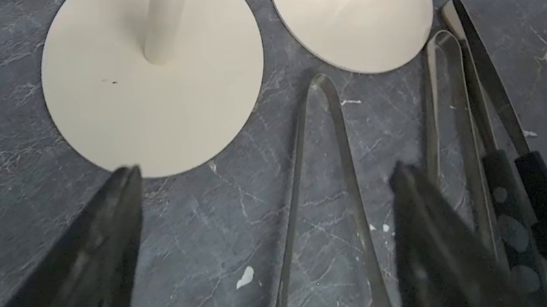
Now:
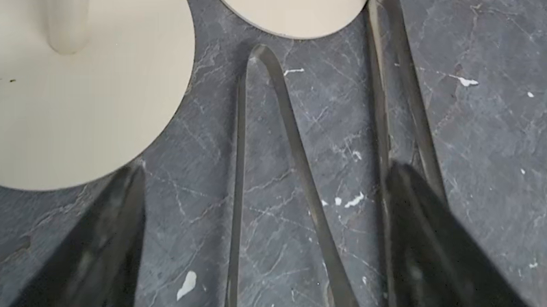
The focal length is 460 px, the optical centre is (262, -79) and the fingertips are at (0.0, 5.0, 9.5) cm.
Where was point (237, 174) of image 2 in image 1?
[294, 189]
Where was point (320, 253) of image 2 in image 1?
[365, 272]
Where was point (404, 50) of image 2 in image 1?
[461, 94]
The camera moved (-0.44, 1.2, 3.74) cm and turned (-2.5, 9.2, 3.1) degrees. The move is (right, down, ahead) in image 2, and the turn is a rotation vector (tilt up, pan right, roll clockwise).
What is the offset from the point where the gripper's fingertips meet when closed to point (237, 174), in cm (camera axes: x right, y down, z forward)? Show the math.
In image 1: (294, 189)
Lens distortion: small, but non-square pixels can throw off triangulation
Estimated depth: about 23.8 cm
Right of the camera: about -1.3 cm
Down from the camera: about 12.3 cm
From the fingertips = (right, down, depth) - fingertips = (-1.3, 12.3, 23.8) - (0.0, 5.0, 9.5) = (-1.3, 7.3, 14.3) cm
Between the fingers? no
